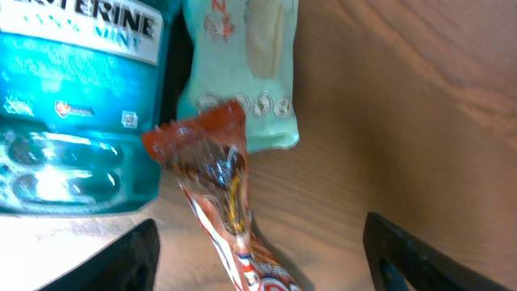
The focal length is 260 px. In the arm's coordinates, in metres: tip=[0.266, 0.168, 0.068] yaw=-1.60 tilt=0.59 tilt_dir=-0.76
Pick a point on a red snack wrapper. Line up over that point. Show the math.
Red snack wrapper: pixel (215, 186)
Spot straight below the gripper: (226, 216)
Gap right in the picture ≈ -0.006 m
Gap up in the picture ≈ 0.016 m
Picture right, in the arm's axes = (cos(yaw), sin(yaw)) = (cos(-1.60), sin(-1.60)) = (-0.029, -1.000)
Picture up, in the arm's axes = (-sin(yaw), cos(yaw)) = (1.000, -0.029)
Move = gap right × picture right + gap up × picture up = -0.006 × (-0.029, -1.000) + 0.016 × (1.000, -0.029) = (0.016, 0.006) m
New position = tip + move = (0.266, 0.168) + (0.016, 0.006) = (0.282, 0.174) m
Distance to move = √(0.016² + 0.006²) = 0.017 m
Lined up before moving (within 0.02 m)? 0.017 < 0.02, so yes
